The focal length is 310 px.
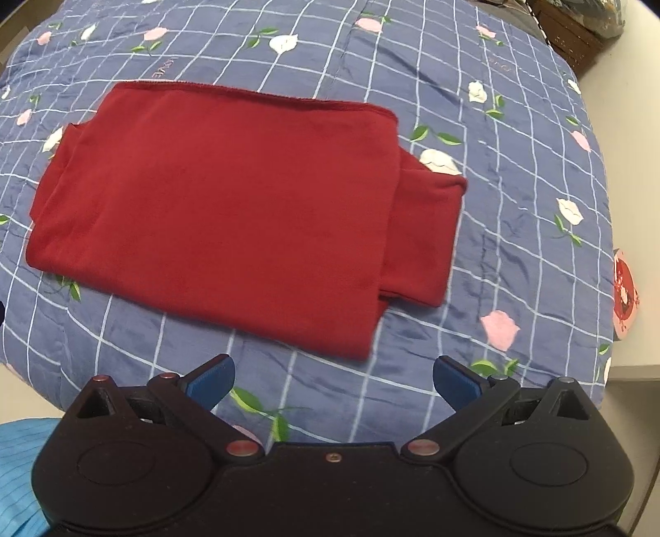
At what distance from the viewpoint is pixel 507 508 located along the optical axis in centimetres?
3.5

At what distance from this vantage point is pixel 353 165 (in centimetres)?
28.6

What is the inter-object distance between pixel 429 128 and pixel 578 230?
0.27 m

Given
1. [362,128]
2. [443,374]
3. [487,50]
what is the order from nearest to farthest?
[443,374], [362,128], [487,50]

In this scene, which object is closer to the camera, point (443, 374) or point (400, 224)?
point (443, 374)

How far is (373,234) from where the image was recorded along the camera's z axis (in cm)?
27.0

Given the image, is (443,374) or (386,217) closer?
(443,374)

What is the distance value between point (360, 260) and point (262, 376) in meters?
0.14

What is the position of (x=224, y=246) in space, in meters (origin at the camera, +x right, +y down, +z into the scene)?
(-0.098, -0.035, 0.260)

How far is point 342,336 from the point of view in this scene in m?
0.25

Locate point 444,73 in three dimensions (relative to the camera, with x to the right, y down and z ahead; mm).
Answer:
(167, -321, 364)

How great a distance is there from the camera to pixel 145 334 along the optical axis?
258 millimetres

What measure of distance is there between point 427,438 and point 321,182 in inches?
10.20

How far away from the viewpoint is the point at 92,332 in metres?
0.25

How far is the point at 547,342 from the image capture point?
304mm

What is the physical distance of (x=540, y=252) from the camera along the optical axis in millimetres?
327

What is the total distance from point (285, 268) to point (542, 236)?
32.6 cm

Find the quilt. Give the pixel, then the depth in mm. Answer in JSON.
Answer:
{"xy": [536, 207], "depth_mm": 343}
